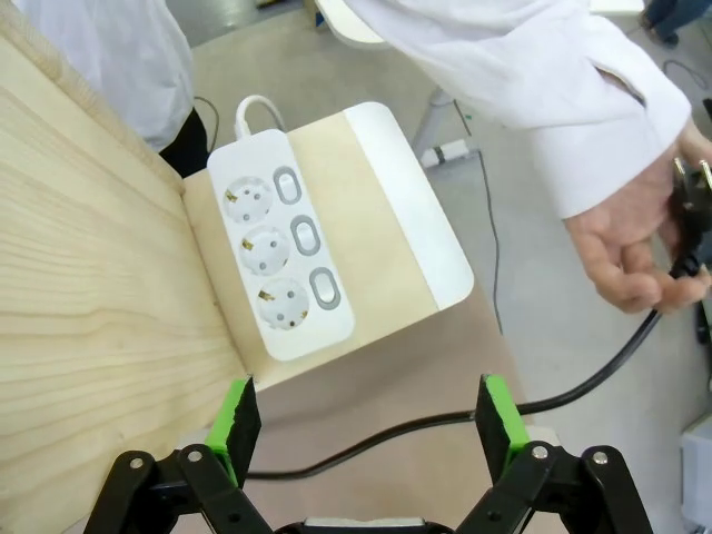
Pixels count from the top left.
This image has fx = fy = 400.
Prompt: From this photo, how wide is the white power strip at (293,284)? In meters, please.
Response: Looks like 0.068 meters.

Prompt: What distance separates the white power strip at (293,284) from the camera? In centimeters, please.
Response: Its depth is about 28.9 centimeters.

